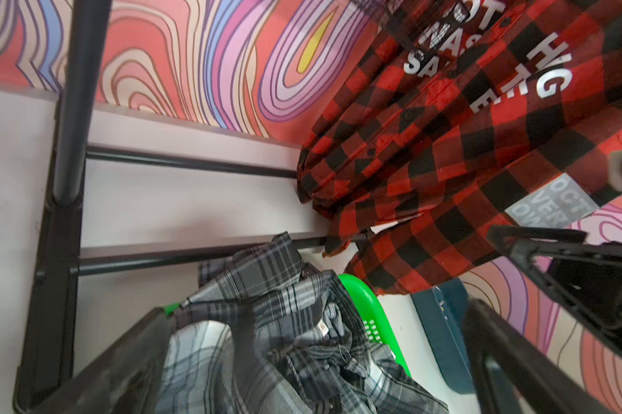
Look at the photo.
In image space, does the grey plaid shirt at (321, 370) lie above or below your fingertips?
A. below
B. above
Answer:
A.
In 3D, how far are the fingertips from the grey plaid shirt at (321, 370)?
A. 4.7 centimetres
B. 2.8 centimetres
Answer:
B.
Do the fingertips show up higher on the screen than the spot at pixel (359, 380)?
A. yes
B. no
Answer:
A.
